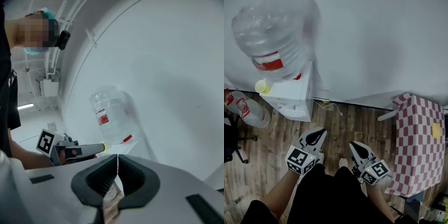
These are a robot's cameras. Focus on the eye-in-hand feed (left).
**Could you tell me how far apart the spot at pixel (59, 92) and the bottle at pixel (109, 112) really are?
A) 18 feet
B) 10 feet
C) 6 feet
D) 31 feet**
B)

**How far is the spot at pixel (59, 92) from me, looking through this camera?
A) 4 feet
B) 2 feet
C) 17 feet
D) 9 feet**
D)

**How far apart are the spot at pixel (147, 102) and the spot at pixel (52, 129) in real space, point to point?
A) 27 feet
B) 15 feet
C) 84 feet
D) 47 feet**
B)

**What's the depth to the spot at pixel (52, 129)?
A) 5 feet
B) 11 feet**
B)

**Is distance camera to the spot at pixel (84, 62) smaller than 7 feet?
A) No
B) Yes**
B)

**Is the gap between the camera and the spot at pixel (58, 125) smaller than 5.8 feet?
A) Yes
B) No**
B)

